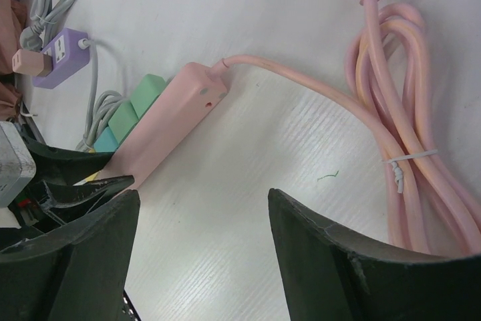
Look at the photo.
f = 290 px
Prompt: how far from the pink power strip near (193, 93) are the gripper tips right now
Report lengths in inches. Round it. Answer in JSON.
Response: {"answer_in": 5}

